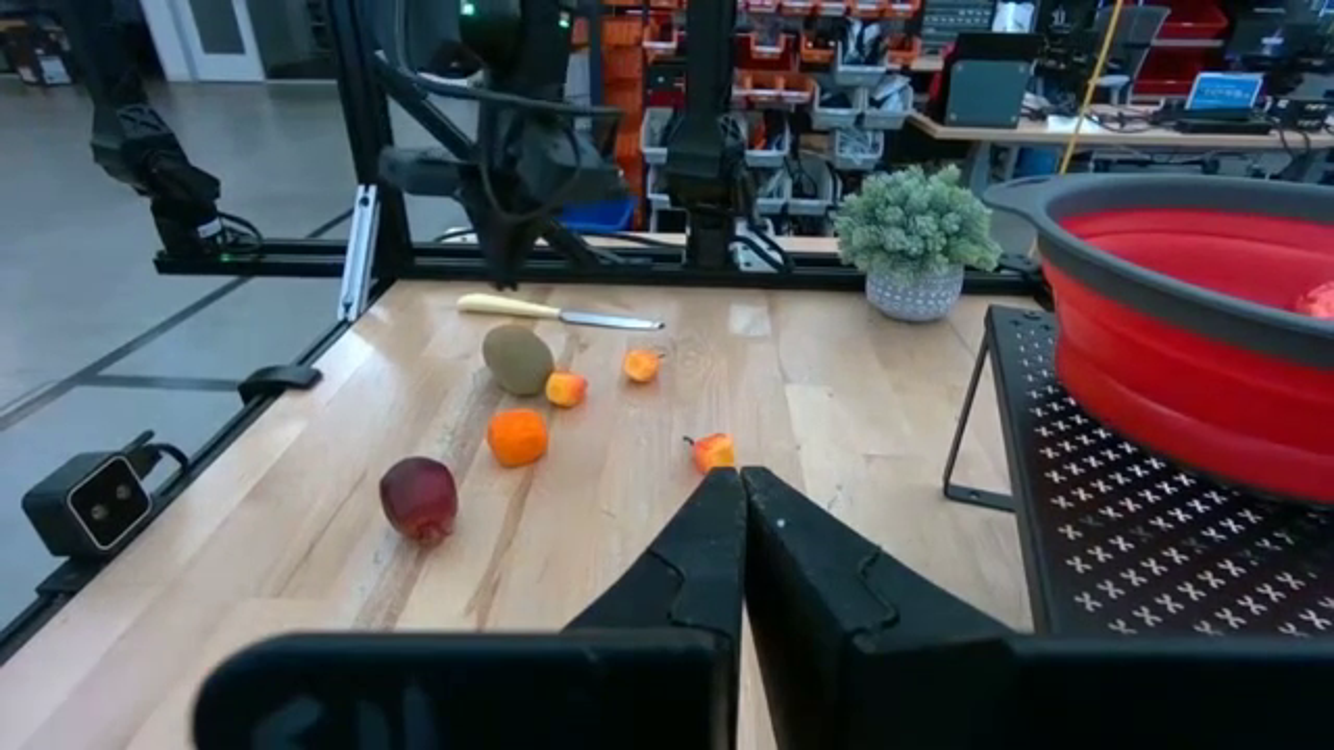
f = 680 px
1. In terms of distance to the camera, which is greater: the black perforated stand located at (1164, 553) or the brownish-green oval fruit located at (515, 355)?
The brownish-green oval fruit
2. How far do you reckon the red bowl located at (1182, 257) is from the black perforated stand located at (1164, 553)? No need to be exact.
Approximately 19 cm
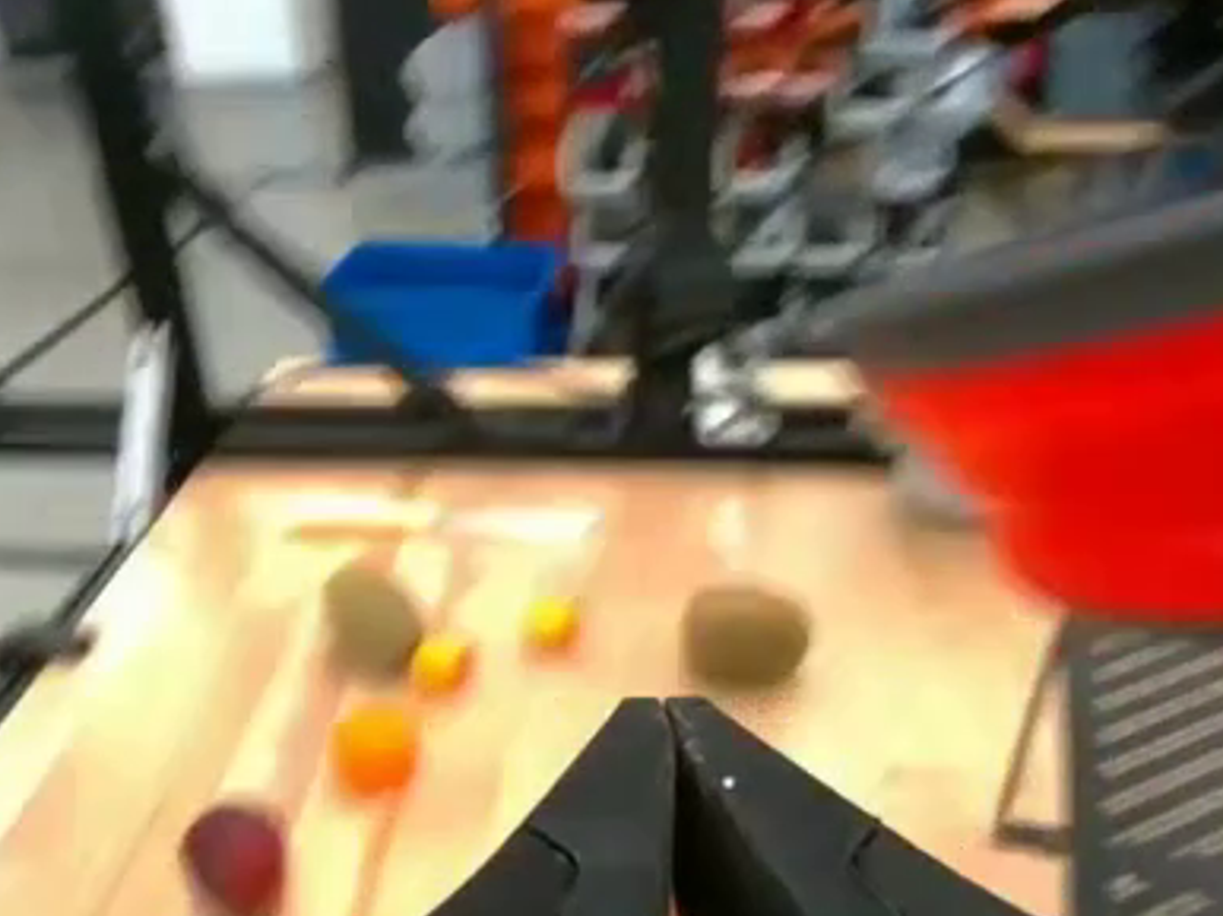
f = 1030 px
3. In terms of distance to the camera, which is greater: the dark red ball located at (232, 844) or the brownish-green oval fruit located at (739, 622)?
The brownish-green oval fruit
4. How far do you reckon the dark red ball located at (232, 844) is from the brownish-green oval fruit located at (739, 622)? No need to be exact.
Approximately 27 cm
